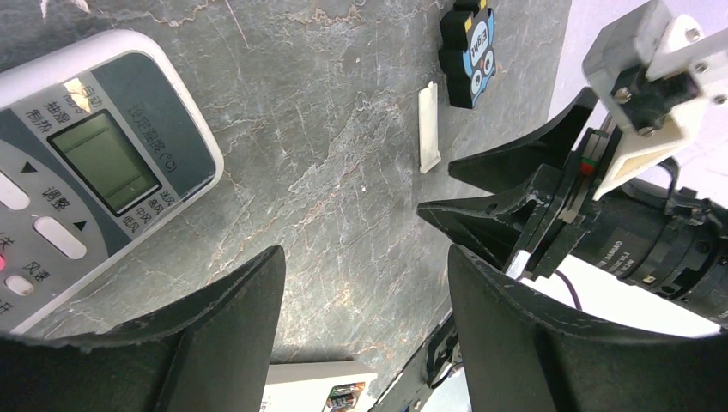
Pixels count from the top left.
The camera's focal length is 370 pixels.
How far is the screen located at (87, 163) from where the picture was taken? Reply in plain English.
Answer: 97 mm from the camera.
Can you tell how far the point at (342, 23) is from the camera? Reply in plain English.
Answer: Somewhere near 178 mm.
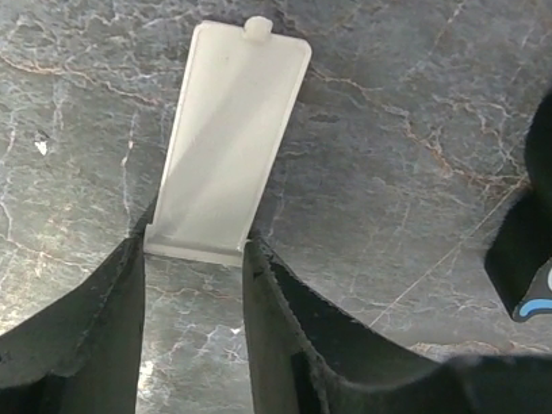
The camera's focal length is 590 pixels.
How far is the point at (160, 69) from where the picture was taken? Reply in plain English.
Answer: 118 mm from the camera.
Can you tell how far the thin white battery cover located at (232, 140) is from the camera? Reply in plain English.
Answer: Somewhere near 130 mm.
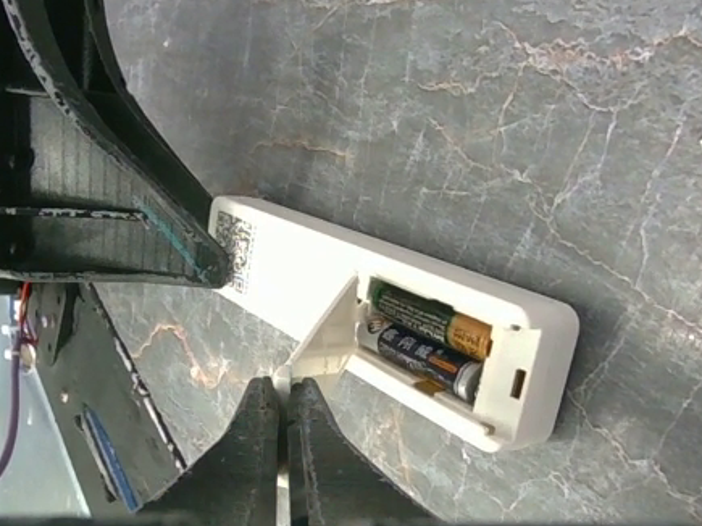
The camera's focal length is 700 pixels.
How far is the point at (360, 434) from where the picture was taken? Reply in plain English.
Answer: 224 mm from the camera.
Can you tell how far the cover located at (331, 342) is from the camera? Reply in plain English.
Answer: Somewhere near 166 mm.
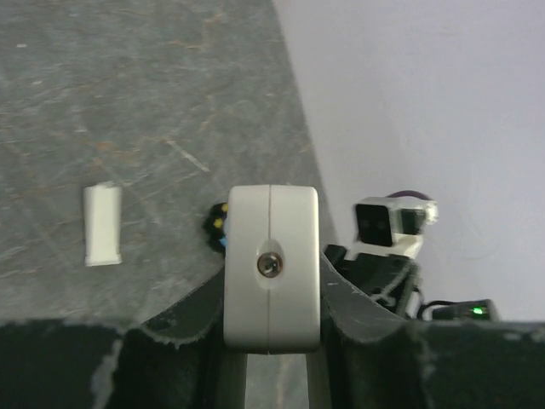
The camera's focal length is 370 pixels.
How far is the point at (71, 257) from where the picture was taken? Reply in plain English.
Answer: 272 mm from the camera.
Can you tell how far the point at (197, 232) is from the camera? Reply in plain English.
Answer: Somewhere near 392 mm.
